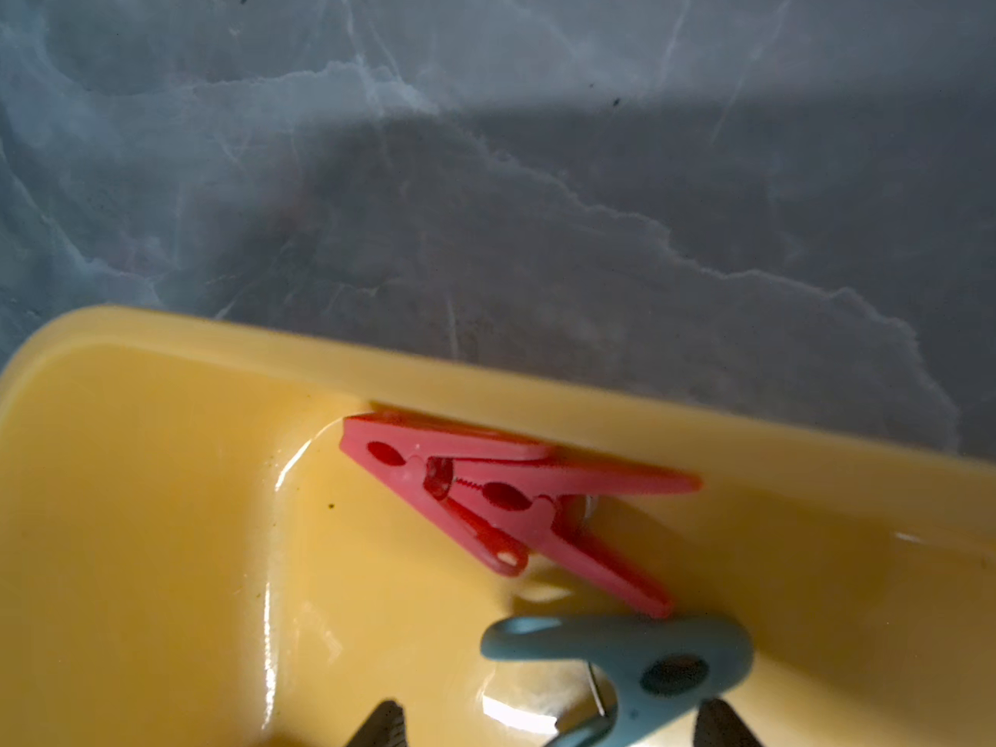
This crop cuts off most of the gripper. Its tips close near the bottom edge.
[request] The red clothespin near 491,482: how far above or below the gripper axis, as the wrist camera sees it?
[reply] The red clothespin near 491,482 is 2.7 cm up.
[request] To center the gripper on the grey-blue clothespin near 670,662, go left or right?
[reply] Right for the grey-blue clothespin near 670,662.
[request] From the wrist camera's point of view, how high or low is the grey-blue clothespin near 670,662 relative to the gripper's aim?
[reply] 0.2 cm up relative to the gripper axis.
[request] What is the projected distance from the fingertips to the red clothespin near 491,482 along the approach direction?
[reply] That'd be 3.6 cm.
[request] So how far away from us is the grey-blue clothespin near 670,662 in this picture?
[reply] It's about 10.5 cm away.
[request] Which way should I jog the tool to line it up with the red clothespin near 491,482, left or right?
[reply] Left, no doubt.
